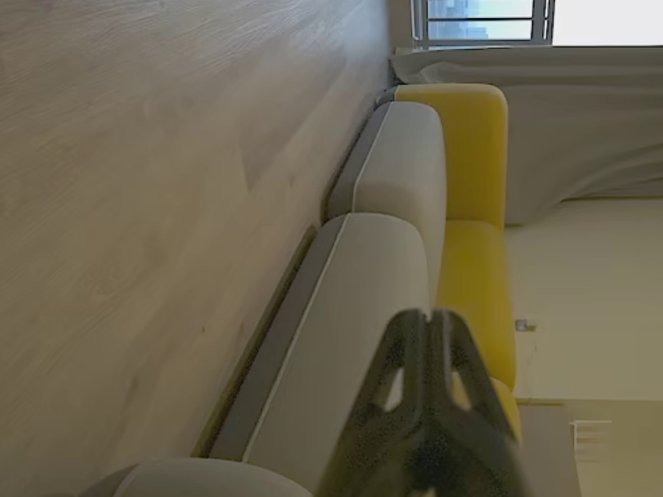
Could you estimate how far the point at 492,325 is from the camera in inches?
91.71

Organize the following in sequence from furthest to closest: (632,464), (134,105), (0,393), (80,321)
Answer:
(632,464), (134,105), (80,321), (0,393)

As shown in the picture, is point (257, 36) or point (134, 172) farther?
point (257, 36)

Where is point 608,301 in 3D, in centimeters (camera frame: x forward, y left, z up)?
(297.1, -137.8, -26.4)

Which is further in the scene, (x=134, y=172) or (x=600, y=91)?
(x=600, y=91)

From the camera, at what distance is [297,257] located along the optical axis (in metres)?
1.84

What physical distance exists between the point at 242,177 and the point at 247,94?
0.19 m

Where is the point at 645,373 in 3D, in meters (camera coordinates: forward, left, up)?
(2.501, -1.333, -0.536)

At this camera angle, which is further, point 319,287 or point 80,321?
point 319,287

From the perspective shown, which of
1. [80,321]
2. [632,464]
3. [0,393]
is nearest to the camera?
[0,393]

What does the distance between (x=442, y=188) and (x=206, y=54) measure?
4.822 ft

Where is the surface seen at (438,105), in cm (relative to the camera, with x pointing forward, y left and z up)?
(300.4, -51.4, 69.5)

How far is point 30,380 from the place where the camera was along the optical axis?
781mm

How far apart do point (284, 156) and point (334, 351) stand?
2.023 ft

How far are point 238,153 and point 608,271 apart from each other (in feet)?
8.14

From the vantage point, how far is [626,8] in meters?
3.51

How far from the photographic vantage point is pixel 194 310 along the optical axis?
1.20 m

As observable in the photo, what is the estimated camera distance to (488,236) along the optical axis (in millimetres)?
2973

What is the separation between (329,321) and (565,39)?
3.00m

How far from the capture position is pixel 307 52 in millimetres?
1948

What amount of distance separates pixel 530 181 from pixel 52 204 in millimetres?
3299

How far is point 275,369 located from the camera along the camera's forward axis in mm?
1311

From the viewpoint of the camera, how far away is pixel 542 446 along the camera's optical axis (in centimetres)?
219.8
